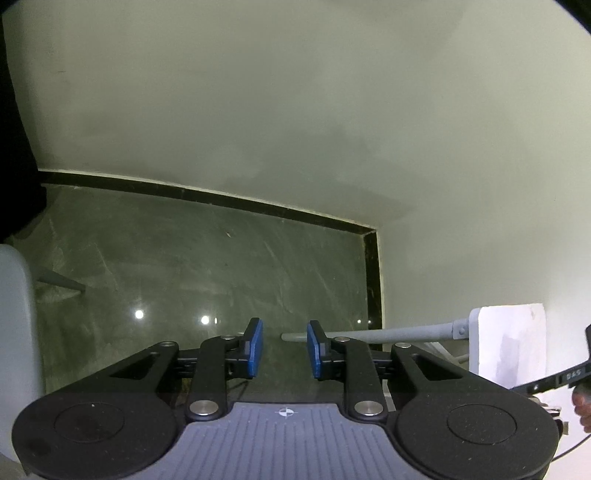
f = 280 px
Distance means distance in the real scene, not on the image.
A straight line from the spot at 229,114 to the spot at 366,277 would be 932mm long.
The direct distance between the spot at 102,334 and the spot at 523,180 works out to 1379mm.
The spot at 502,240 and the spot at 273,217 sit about 839mm from each other.
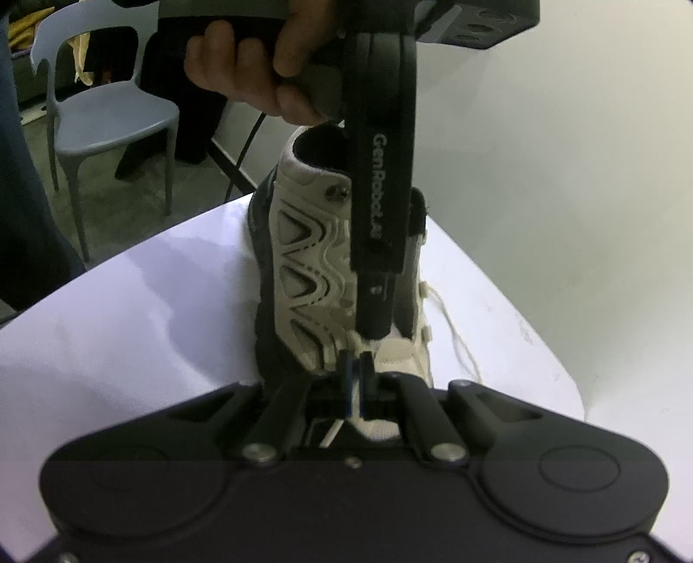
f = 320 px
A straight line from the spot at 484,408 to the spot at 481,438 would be 11mm long.
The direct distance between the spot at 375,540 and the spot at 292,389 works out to 57mm.
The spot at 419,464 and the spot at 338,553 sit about 25mm from each other.
